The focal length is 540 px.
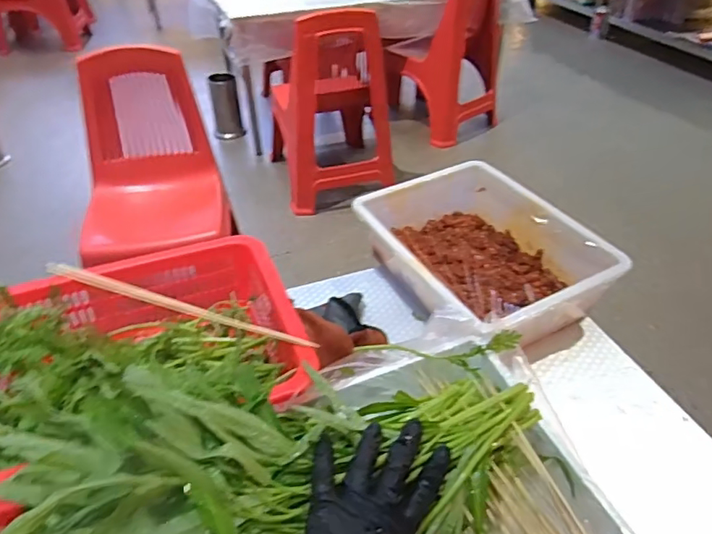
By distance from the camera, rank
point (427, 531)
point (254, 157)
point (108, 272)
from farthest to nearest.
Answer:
1. point (254, 157)
2. point (108, 272)
3. point (427, 531)

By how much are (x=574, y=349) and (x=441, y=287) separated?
0.213 meters

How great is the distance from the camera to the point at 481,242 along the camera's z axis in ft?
2.841

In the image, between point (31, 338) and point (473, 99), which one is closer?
point (31, 338)

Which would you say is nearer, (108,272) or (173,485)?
(173,485)

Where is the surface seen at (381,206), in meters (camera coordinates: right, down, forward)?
(0.039, -0.092, 0.826)

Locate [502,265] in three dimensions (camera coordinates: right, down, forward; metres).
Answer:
(0.221, -0.003, 0.820)

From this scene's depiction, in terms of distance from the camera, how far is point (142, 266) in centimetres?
69.8

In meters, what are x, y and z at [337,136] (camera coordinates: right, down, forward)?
(-0.098, -0.694, 2.887)

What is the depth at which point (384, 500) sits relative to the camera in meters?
0.409

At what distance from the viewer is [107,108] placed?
1.478 m

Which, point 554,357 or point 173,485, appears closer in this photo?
point 173,485

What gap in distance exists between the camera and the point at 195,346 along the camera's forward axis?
26.76 inches

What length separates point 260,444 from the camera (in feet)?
1.447

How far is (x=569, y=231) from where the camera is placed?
30.51 inches

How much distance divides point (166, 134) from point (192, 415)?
1.293 meters

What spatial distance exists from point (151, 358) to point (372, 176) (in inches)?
66.07

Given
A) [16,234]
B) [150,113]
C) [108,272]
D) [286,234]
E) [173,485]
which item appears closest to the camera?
[173,485]

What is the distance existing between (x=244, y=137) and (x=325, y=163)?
439 mm

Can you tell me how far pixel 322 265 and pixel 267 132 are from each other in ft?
3.565

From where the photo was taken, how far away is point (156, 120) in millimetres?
1527

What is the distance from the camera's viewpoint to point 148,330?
2.341ft

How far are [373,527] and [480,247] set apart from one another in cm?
55.5
